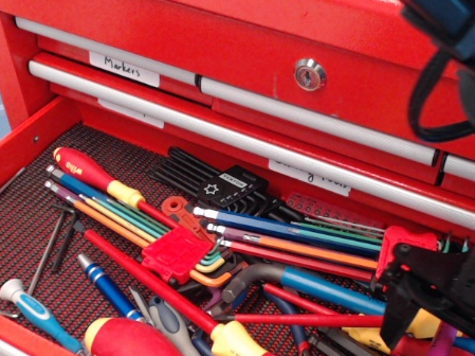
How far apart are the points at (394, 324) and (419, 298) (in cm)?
2.4
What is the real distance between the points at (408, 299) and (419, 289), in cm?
0.9
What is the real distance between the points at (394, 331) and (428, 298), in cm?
3.1
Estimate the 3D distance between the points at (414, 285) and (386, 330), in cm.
3.6
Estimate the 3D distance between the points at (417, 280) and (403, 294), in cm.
1.1
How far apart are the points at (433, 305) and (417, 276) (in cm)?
1.9
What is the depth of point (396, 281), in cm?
36.4
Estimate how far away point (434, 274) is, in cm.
34.7
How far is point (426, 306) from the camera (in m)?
0.363
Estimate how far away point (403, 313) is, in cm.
36.2
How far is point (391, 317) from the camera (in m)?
0.369
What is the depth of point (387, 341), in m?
0.385
